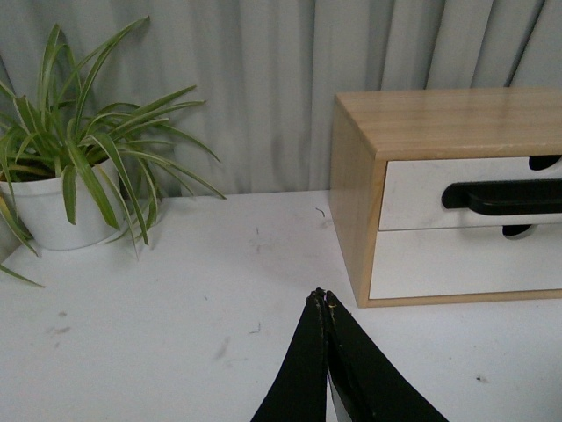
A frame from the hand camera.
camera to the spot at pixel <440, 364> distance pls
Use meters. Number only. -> 0.369
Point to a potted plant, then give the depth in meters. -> <70, 168>, 0.445 m
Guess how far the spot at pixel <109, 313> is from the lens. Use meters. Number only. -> 0.438
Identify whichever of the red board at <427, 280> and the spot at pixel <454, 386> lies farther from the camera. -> no red board in view
